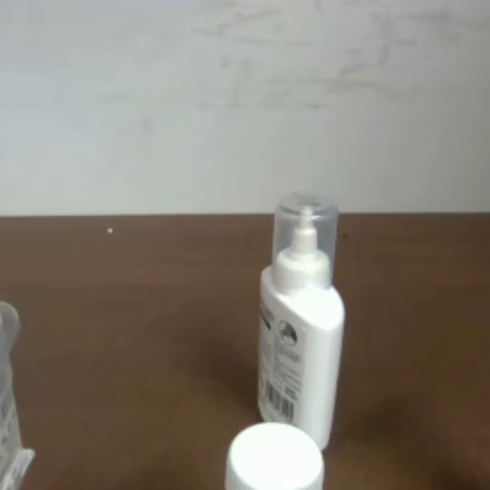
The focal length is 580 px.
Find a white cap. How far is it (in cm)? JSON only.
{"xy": [275, 467], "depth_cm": 17.6}
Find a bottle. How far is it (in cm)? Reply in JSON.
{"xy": [303, 309], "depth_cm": 28.1}
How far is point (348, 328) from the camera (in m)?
0.436
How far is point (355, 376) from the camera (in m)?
0.384
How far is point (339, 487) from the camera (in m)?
0.306
